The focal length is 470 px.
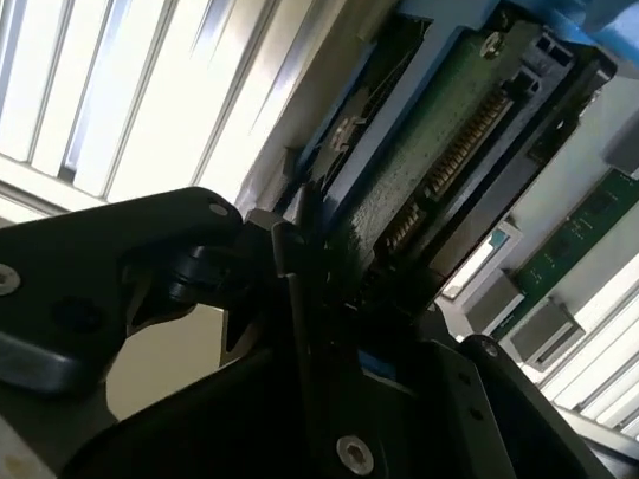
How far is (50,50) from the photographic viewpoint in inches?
8.87

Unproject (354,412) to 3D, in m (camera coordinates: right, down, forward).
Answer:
(0.006, 0.027, 0.074)

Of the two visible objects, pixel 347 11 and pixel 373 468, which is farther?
pixel 347 11

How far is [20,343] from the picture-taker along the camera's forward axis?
0.063 m

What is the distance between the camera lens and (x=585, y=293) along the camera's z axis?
0.888ft

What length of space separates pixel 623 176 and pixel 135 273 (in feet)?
0.775

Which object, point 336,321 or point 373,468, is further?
point 336,321

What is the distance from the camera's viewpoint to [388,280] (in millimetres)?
114

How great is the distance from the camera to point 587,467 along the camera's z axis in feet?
0.279

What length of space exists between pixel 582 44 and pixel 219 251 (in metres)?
0.085

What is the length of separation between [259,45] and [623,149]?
0.595 ft

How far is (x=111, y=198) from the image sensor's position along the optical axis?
264 millimetres

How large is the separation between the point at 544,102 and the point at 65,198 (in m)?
0.253

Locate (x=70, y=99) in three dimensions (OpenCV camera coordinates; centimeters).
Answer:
(-12.6, -7.1, 23.7)

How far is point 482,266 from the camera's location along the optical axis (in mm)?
257

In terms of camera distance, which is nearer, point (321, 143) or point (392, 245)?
point (392, 245)

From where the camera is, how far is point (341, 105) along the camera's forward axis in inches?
8.21

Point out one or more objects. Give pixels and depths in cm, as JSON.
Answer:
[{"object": "disk", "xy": [439, 143], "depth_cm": 10.8}]
